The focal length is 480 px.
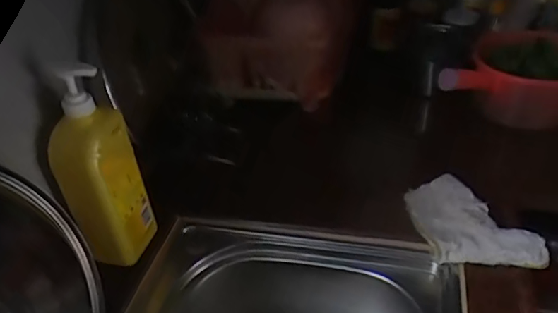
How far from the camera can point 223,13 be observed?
0.943 m

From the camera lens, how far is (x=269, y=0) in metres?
1.009

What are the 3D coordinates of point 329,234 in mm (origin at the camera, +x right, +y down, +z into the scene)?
(74, 114, 702)

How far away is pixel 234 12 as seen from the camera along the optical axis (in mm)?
916

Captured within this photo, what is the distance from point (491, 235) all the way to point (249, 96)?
0.543 meters

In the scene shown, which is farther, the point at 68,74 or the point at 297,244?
the point at 297,244

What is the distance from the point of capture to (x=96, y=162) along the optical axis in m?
0.577

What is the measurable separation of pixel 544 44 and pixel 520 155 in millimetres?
215

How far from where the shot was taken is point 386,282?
2.203 feet

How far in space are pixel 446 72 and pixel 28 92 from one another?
0.591 m

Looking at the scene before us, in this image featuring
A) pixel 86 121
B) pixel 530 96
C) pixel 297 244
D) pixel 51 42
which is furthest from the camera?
pixel 530 96

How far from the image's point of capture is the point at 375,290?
0.687 metres

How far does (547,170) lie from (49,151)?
89.8cm

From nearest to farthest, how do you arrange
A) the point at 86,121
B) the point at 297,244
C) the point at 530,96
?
the point at 86,121 < the point at 297,244 < the point at 530,96

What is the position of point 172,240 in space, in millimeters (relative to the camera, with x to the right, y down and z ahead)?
(-165, 131, 744)

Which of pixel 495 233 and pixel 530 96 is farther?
pixel 530 96

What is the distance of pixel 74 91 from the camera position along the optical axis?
56.4cm

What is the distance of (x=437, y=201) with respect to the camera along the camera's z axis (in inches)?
27.69

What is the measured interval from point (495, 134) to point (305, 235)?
1.494 feet

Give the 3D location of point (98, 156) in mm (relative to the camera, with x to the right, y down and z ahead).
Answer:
(-216, 0, 575)

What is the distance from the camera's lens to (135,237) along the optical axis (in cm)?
66.7

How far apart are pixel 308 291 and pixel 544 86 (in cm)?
50.0
